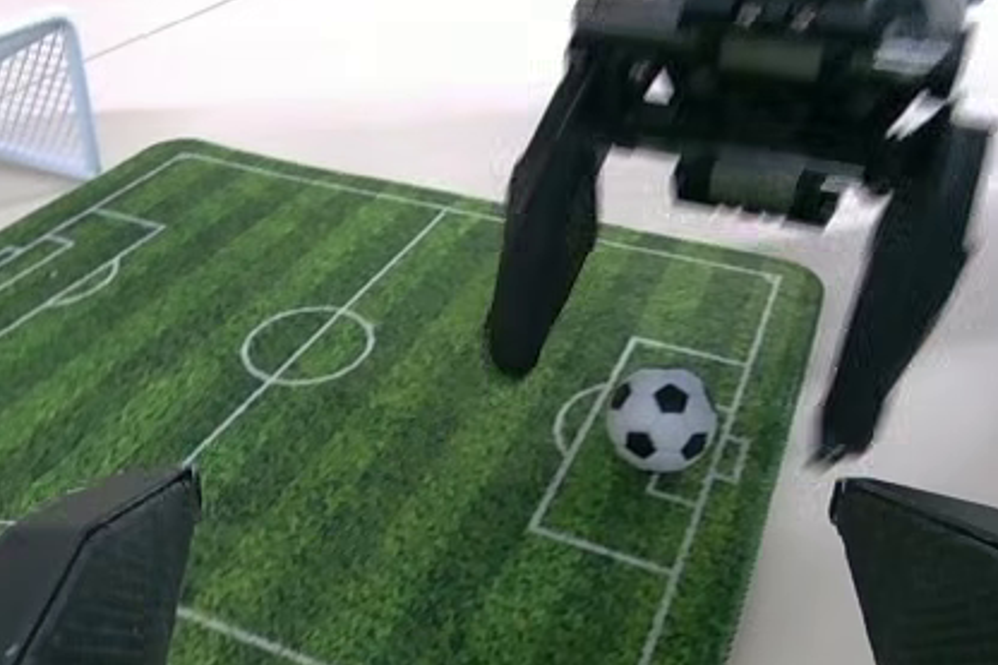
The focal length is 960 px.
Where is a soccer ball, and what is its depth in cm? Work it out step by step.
Location: (663, 418)
Endpoints: (605, 421), (718, 421)
Size in pixels = 718 - 605 = 113 px
Actual size: about 2.3 cm
Depth = focal length * actual size / size in pixels = 960 * 2.3 / 113 = 19.5 cm
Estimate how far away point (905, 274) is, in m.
0.15
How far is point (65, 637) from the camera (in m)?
0.07
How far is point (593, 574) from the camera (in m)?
0.18
